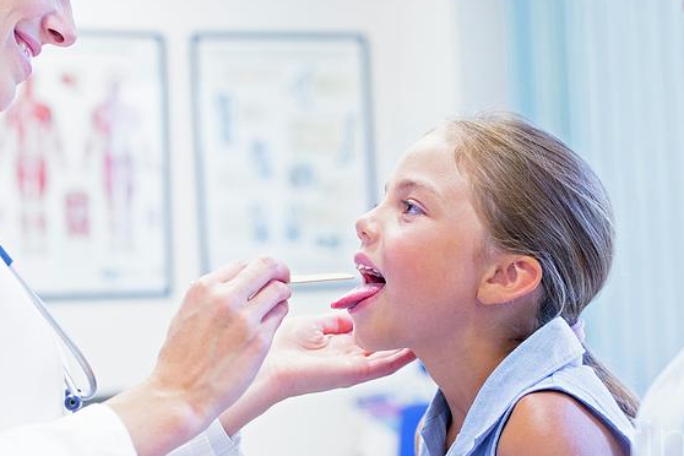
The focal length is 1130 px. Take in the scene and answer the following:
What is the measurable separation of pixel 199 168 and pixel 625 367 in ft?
5.36

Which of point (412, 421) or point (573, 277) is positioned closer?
point (573, 277)

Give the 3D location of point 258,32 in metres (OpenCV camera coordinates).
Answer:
(-0.31, -0.73, 4.19)

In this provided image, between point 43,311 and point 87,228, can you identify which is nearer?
point 43,311

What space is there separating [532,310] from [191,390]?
620 mm

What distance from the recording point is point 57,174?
12.8 ft

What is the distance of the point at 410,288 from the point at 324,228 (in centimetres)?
262

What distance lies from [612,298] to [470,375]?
6.69 ft

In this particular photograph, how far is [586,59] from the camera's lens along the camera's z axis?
3614mm

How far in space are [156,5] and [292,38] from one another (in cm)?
52

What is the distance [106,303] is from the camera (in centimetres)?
397

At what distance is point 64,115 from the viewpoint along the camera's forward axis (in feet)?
12.9

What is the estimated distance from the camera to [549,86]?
3.79 metres

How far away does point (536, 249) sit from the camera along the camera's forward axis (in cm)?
160

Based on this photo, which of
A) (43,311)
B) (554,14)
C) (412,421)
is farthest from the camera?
(554,14)

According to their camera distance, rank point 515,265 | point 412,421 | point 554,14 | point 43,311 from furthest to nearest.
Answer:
point 554,14 > point 412,421 > point 515,265 > point 43,311

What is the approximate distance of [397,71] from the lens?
434cm

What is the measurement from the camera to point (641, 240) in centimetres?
337

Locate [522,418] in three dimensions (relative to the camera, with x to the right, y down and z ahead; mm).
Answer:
(219, 231, 1395)

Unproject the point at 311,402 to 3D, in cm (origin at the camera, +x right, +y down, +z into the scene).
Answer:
(-11, 63, 413)

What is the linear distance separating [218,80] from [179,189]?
428mm

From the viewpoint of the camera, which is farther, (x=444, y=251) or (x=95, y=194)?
(x=95, y=194)

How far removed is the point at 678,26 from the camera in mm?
3227
